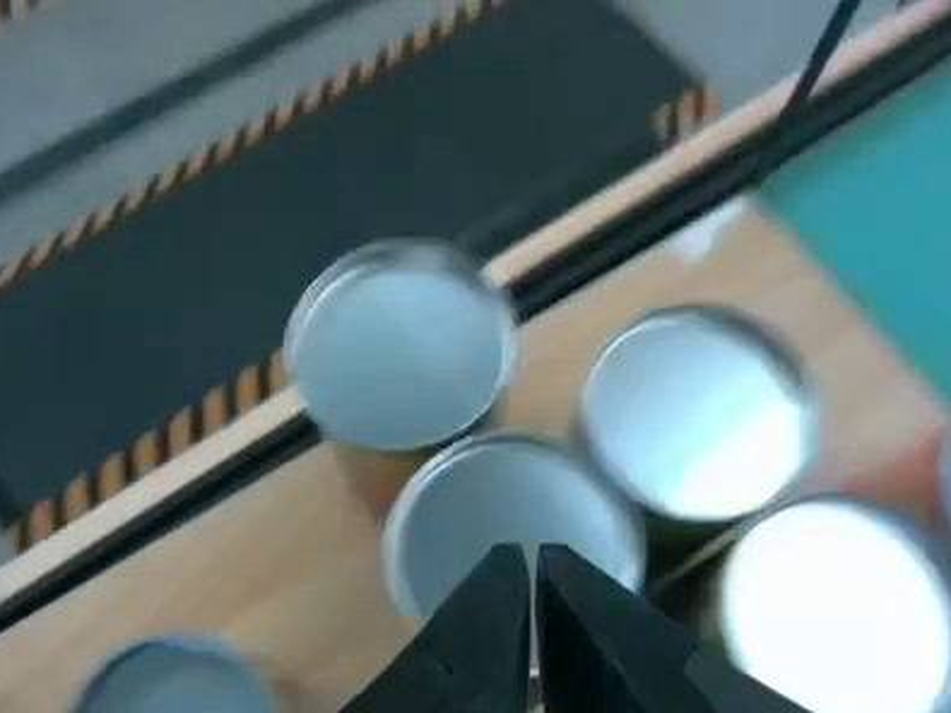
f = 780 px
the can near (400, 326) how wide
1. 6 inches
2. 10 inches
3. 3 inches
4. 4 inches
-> 3
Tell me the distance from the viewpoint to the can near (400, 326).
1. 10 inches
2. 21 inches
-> 1
